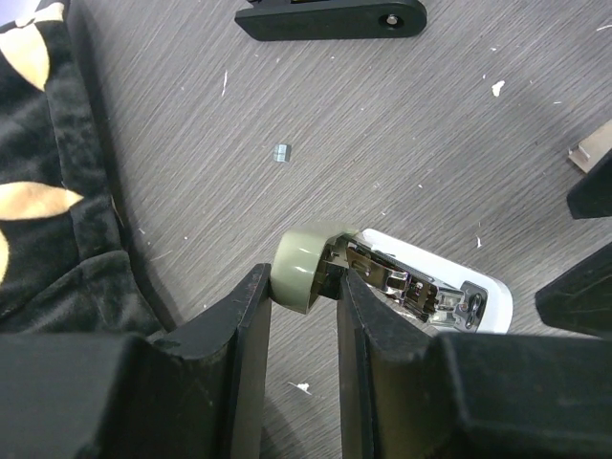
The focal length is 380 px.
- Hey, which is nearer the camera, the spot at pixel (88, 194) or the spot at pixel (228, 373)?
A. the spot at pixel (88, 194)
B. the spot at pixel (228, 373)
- B
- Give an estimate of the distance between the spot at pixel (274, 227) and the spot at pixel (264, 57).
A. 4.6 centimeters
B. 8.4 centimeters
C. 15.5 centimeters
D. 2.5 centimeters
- C
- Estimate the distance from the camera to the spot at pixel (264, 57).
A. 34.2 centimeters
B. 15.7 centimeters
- A
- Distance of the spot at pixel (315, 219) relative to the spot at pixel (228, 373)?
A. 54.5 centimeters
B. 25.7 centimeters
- B
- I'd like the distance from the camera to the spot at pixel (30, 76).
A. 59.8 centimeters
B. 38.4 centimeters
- B
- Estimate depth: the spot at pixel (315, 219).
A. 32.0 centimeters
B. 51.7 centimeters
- A
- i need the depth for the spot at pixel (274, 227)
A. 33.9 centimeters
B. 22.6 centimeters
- A
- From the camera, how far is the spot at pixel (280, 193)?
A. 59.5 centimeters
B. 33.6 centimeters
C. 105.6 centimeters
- B
